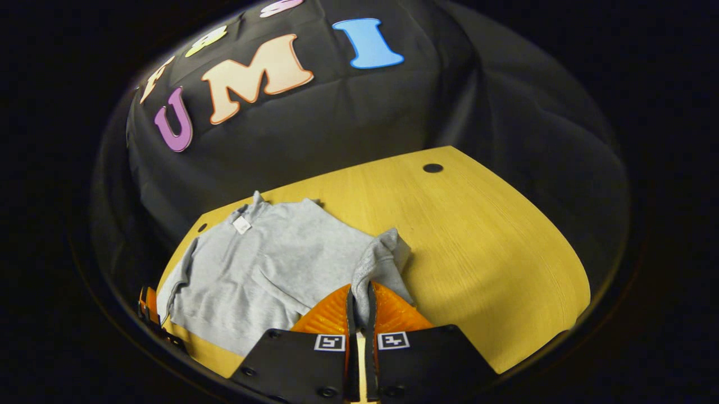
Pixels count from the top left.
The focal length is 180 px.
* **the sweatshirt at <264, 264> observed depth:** 0.285 m.
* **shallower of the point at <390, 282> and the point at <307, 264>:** The point at <390, 282>.
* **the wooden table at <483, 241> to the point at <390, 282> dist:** 0.199 m.
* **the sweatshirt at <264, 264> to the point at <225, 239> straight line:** 0.222 m.
